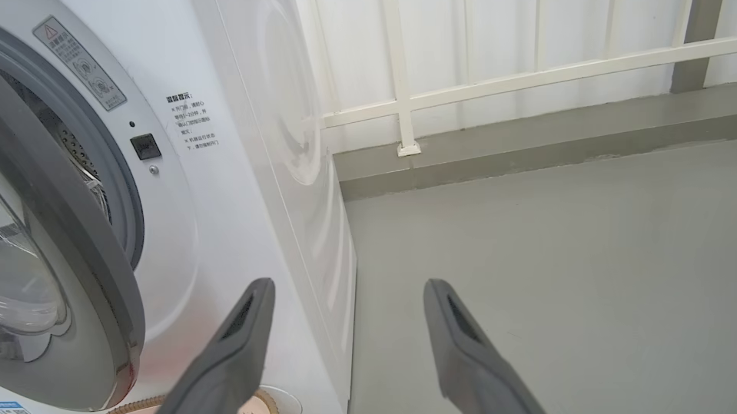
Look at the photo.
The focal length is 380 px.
[request] From where the camera sits, does the white railing at (537, 72) lie nearer than the point at (157, 118)? Write 1 for yes and 0 for no.
[reply] 0
[request] Is the point at (487, 28) less than 50 cm away from where the picture was taken? Write 1 for yes and 0 for no.
[reply] 0
[request] Is the point at (628, 87) less than 80 cm away from where the picture was taken? Write 1 for yes and 0 for no.
[reply] 0
[request] which one closer to camera, the point at (584, 41) or the point at (119, 263)? Reply in plain English.
[reply] I'd say the point at (119, 263).
